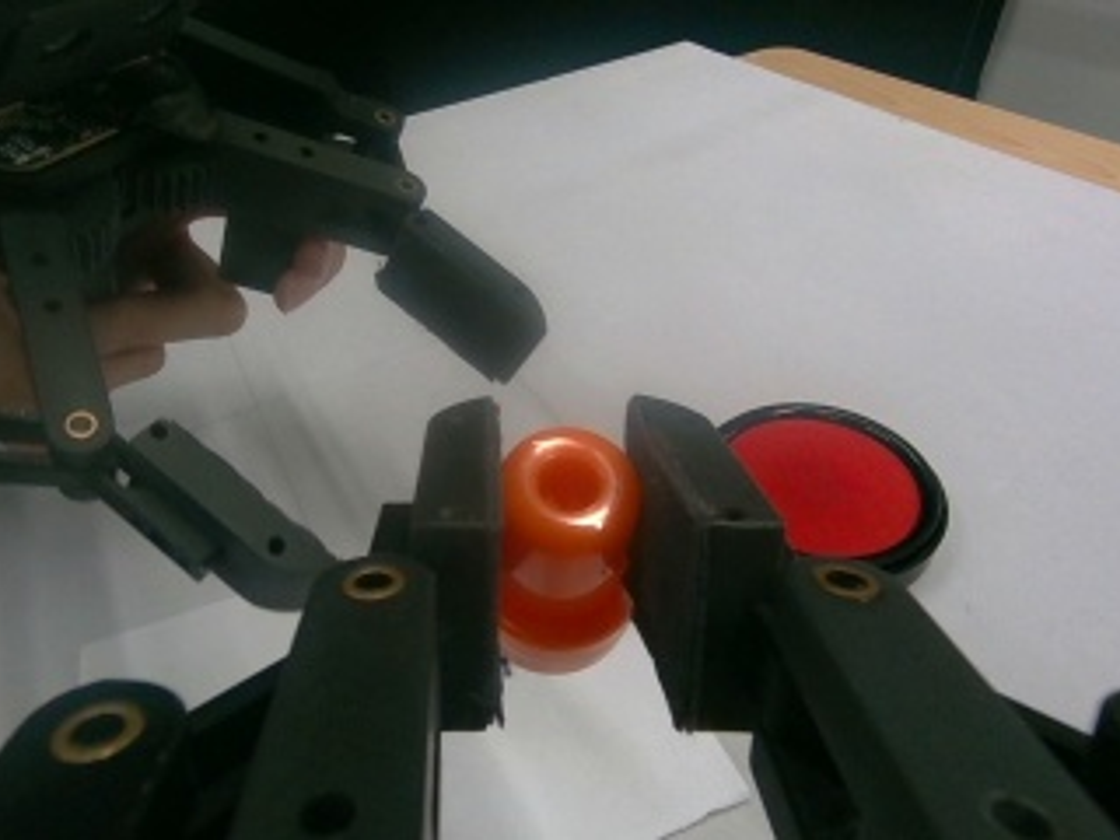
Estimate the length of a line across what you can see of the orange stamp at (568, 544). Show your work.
Actual size ≈ 3.1 cm
Edge pixels: (565, 671), (572, 429)
Size in the image = √((572 − 565)² + (671 − 429)²) = 242 px
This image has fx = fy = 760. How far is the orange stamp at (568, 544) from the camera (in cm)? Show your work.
Depth = focal length × actual size ÷ size in the image = 760 × 3.1 ÷ 242 = 9.7 cm
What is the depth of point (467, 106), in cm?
49.8
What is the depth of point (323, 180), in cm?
16.1
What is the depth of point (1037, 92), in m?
1.466
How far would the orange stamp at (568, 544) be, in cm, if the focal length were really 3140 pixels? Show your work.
Depth = focal length × actual size ÷ size in the image = 3140 × 3.1 ÷ 242 = 40.2 cm
